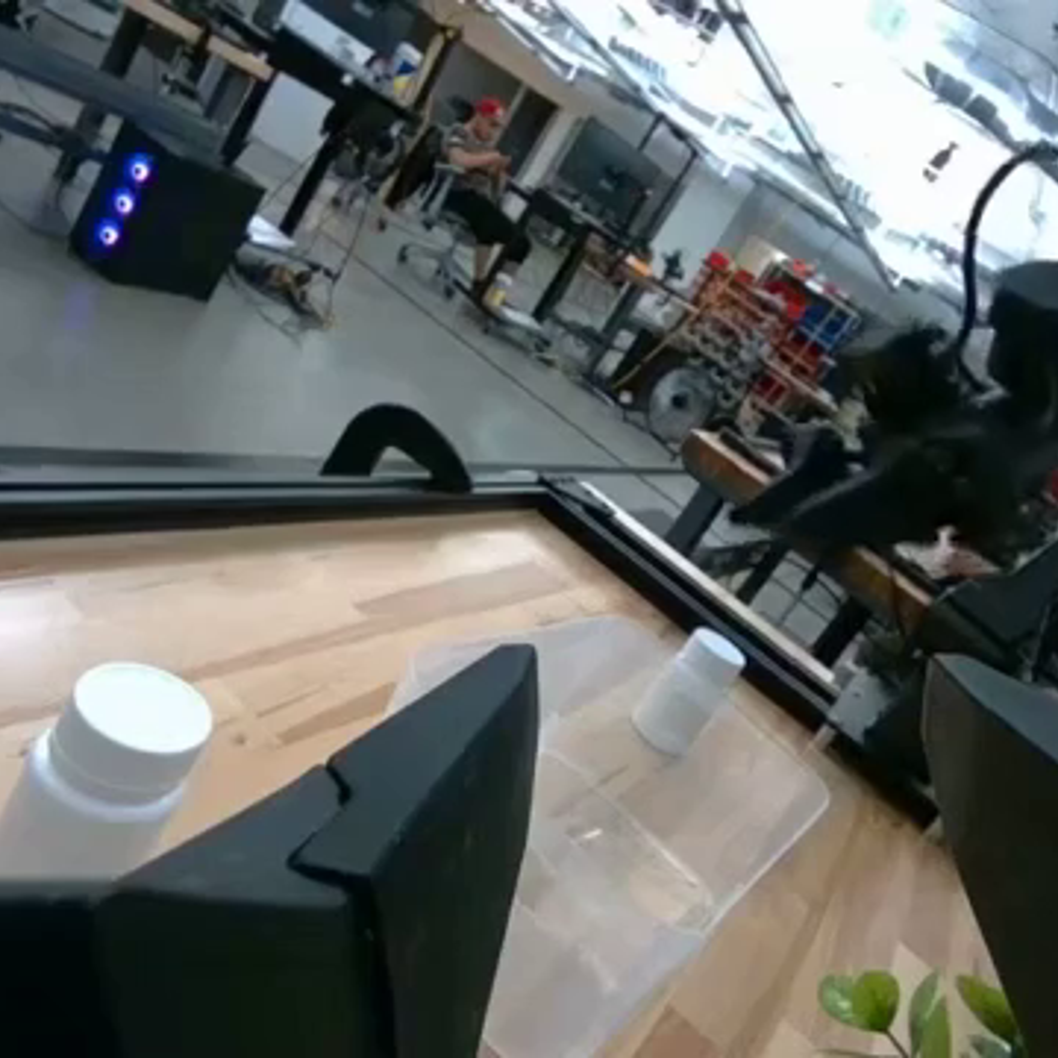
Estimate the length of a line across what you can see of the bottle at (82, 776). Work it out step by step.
Physical size: about 3.7 cm
Edges: (31, 753), (167, 816)
Size in pixels = sqrt((167 - 31)^2 + (816 - 753)^2) = 150 px
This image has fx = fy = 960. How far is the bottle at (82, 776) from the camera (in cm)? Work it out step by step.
Depth = focal length * physical size / size in pixels = 960 * 3.7 / 150 = 23.7 cm
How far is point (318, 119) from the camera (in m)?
4.04
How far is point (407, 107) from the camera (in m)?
3.85
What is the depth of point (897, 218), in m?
4.46
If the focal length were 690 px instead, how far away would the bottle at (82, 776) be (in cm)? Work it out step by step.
Depth = focal length * physical size / size in pixels = 690 * 3.7 / 150 = 17.0 cm
